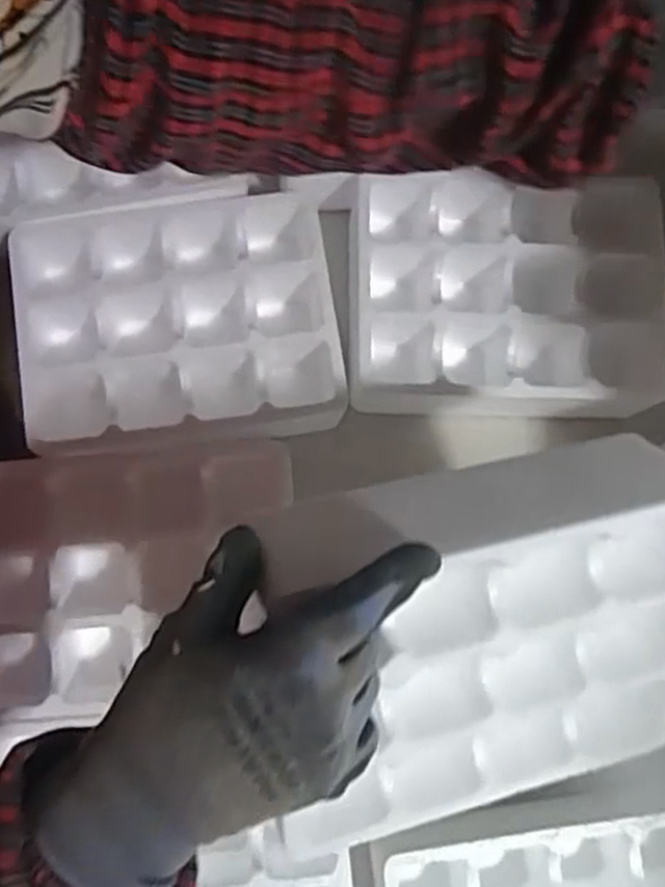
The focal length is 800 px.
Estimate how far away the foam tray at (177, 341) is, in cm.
63.7
